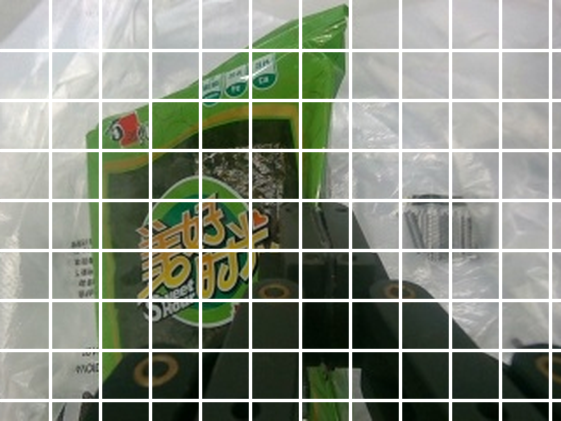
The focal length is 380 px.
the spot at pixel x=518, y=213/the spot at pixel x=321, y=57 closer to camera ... The spot at pixel x=321, y=57
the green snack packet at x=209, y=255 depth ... 12.9 centimeters
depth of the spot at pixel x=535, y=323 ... 12.9 centimeters
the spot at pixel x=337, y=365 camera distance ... 8.3 centimeters
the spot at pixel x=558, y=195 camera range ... 13.9 centimeters
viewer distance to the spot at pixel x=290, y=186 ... 12.3 centimeters
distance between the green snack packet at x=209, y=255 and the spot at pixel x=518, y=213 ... 11.5 centimeters
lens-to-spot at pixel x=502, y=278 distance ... 13.8 centimeters
